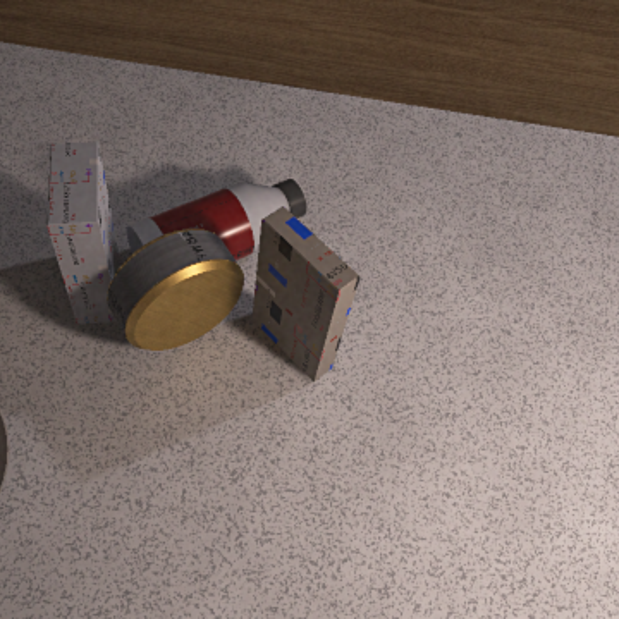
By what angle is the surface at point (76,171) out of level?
0 deg

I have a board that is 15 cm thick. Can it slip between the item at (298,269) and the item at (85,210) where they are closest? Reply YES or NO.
NO

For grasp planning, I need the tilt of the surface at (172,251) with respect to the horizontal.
1 deg

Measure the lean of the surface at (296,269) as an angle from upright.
0 deg

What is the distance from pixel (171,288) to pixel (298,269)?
8 cm

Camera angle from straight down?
33 deg

